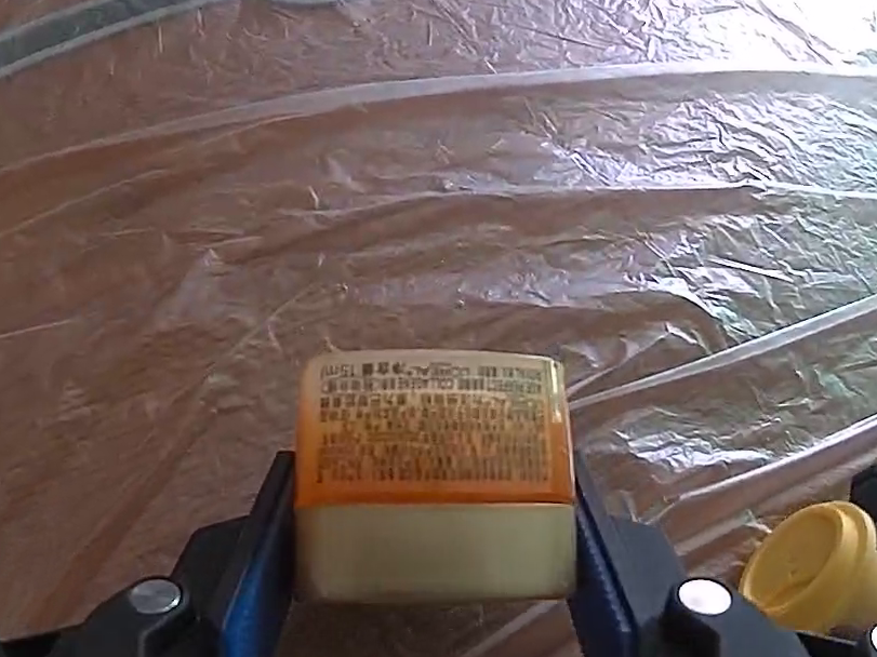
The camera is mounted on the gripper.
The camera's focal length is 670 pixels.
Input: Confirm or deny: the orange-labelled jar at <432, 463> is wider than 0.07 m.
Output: nope
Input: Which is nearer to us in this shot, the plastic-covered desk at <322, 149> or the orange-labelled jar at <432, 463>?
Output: the orange-labelled jar
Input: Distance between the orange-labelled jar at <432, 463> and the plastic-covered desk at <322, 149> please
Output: approx. 0.117 m
